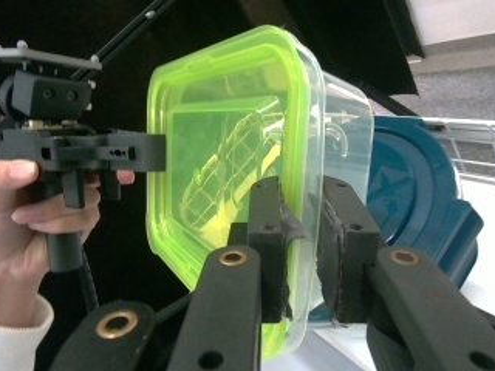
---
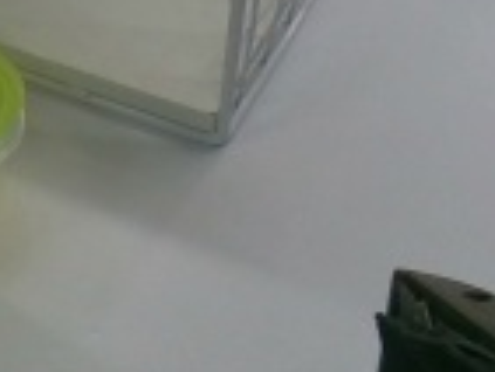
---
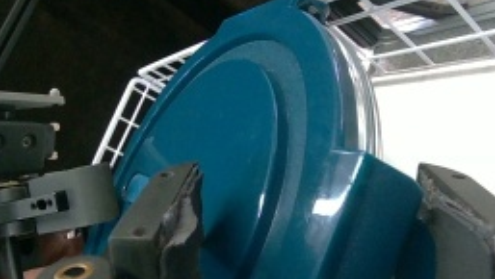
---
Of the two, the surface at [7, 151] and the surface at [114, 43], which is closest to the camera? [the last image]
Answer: The surface at [7, 151]
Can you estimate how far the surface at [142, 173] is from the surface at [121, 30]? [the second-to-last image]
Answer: 2.4 inches
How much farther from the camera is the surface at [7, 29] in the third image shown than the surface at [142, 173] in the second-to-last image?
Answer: 27.7 inches
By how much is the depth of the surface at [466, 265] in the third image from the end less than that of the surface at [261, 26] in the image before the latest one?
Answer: 6.2 inches
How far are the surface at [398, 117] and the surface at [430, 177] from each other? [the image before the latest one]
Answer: 1.1 inches
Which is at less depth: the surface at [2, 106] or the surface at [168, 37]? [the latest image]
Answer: The surface at [2, 106]
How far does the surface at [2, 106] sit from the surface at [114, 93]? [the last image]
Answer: 38.2 inches
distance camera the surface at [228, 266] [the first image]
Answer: 2.6 inches
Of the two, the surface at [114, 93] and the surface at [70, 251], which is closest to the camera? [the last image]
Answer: The surface at [70, 251]
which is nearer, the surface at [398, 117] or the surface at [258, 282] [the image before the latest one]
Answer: The surface at [258, 282]
